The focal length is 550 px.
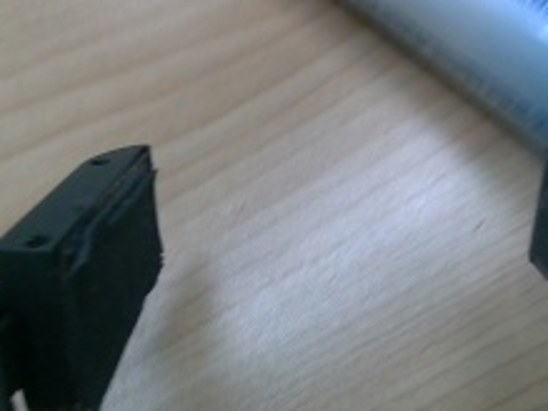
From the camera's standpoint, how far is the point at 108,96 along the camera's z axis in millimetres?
149

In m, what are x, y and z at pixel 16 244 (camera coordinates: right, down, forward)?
(-0.033, 0.005, 0.073)

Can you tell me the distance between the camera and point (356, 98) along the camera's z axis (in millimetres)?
145

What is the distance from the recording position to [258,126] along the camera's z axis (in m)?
0.14

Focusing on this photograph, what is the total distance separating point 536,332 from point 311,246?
2.15 inches

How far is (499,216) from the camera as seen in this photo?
0.13 metres

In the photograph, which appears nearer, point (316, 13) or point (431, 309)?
point (431, 309)

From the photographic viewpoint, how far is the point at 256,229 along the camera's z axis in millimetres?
132

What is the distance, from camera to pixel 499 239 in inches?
5.04

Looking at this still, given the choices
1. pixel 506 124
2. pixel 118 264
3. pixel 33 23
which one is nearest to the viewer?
pixel 118 264

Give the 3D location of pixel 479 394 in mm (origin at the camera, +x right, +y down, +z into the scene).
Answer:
(44, 41, 115)

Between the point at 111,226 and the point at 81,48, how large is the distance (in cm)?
9.1

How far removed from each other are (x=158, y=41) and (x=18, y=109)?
0.04 meters

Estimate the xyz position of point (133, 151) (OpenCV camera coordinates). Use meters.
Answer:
(-0.025, -0.010, 0.100)

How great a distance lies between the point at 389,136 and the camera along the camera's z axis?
14.0 centimetres

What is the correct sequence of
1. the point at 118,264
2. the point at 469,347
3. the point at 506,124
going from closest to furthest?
the point at 118,264
the point at 469,347
the point at 506,124

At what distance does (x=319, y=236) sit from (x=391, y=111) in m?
0.04

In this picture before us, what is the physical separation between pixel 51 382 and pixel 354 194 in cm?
8.1

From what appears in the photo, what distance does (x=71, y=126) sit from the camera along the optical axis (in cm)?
14.6

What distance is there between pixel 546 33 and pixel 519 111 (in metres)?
0.02

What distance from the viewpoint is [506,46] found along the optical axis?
0.12m

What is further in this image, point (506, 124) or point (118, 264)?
point (506, 124)
